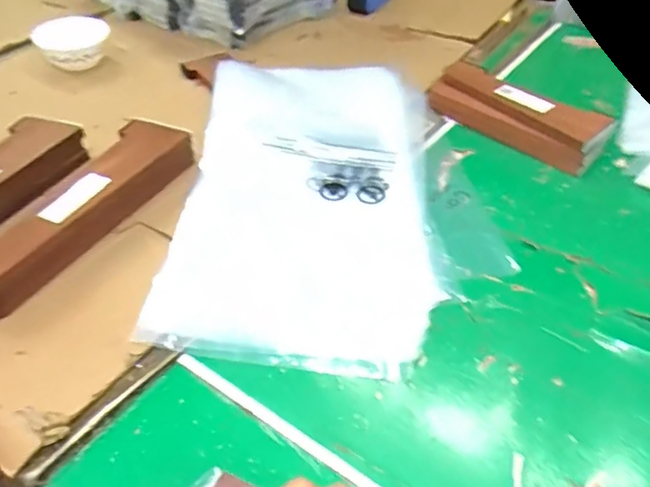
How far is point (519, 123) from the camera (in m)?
0.74
